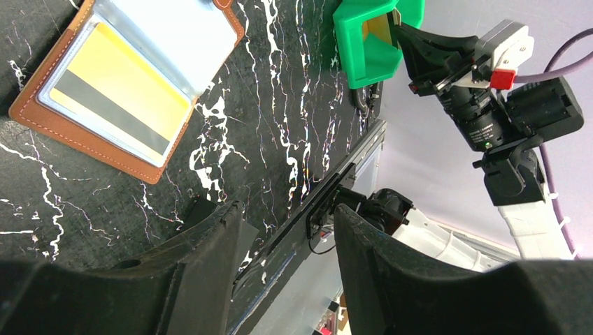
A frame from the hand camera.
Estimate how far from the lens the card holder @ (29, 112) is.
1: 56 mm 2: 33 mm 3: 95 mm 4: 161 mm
4: 161 mm
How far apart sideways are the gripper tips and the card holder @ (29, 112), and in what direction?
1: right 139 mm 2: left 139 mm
2: left 139 mm
